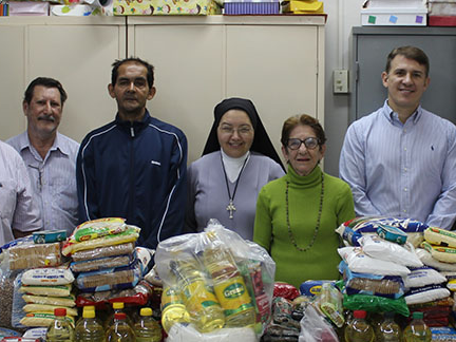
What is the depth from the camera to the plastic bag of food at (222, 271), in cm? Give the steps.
Edges: (155, 268), (275, 268)
True size across the view ≈ 31.9 cm
Size in pixels = 275 − 155 = 120 px
Focal length ≈ 690 px
Depth = focal length × true size / size in pixels = 690 × 31.9 / 120 = 183.4 cm
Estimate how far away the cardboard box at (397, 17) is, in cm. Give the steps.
Edges: (361, 17), (426, 18)
True size across the view ≈ 37.2 cm
Size in pixels = √((426 − 361)² + (18 − 17)²) = 65 px
Depth = focal length × true size / size in pixels = 690 × 37.2 / 65 = 394.9 cm
